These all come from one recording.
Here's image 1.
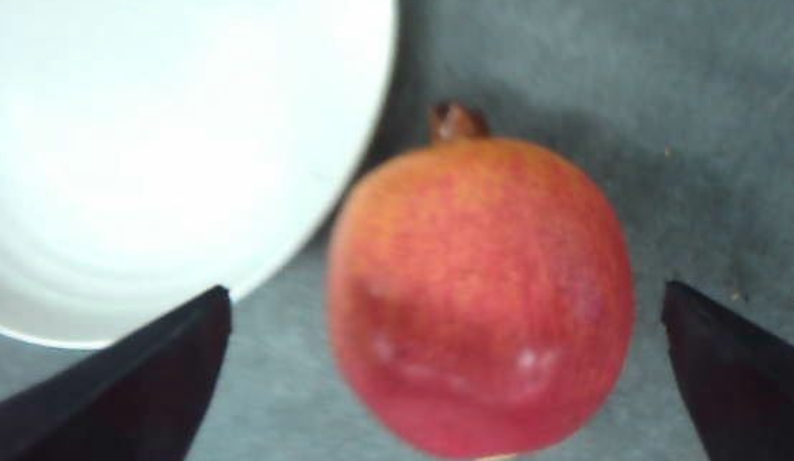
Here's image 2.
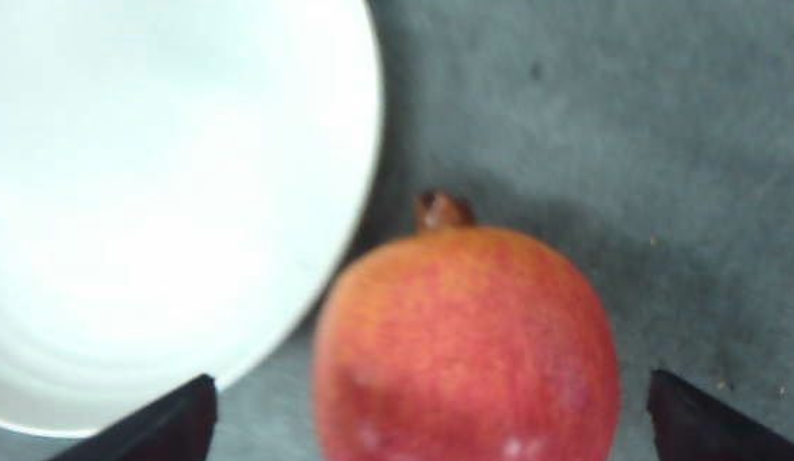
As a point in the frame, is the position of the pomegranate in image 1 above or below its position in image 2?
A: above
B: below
A
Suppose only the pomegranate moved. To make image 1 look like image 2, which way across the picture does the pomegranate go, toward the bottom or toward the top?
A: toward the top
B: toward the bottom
B
